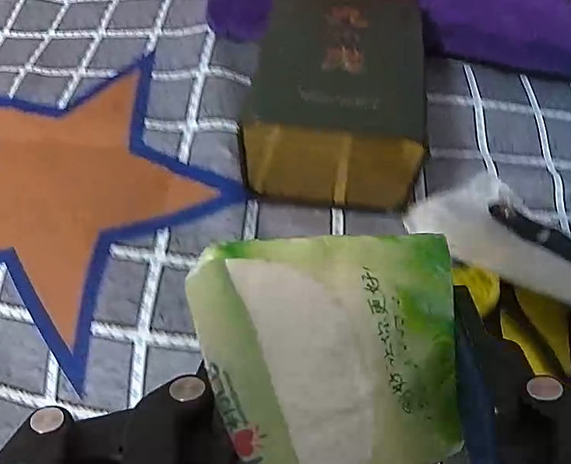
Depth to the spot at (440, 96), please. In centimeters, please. 27.4 cm
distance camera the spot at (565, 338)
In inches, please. 7.1 in
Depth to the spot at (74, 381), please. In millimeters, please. 196 mm
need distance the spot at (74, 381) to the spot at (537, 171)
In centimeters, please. 27.1 cm
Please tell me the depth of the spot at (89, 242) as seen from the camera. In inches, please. 8.9 in
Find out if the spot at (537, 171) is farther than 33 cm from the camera no
